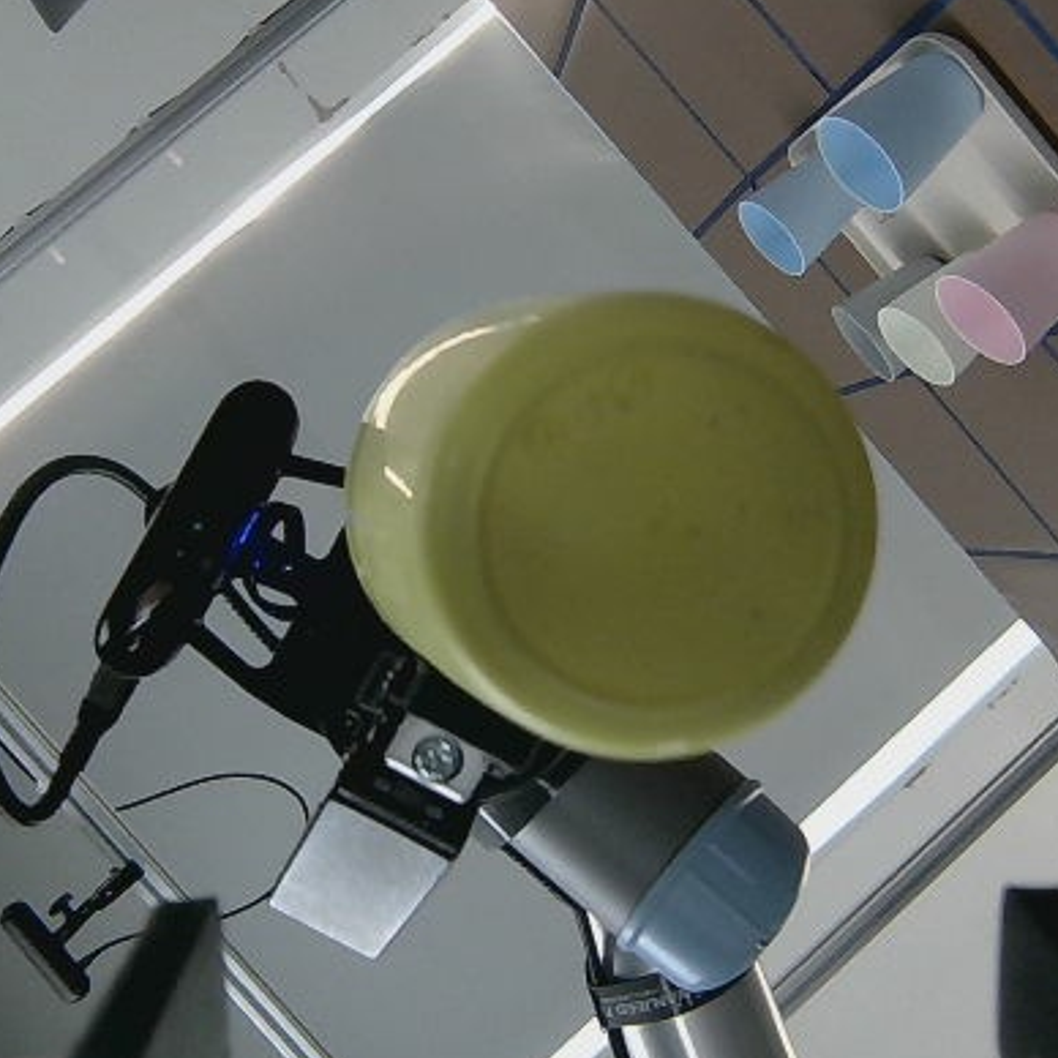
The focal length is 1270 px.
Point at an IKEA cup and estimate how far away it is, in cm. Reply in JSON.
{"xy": [797, 214], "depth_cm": 99.3}
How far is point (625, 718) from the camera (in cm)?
22.2
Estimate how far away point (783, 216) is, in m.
0.99
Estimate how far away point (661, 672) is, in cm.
21.3
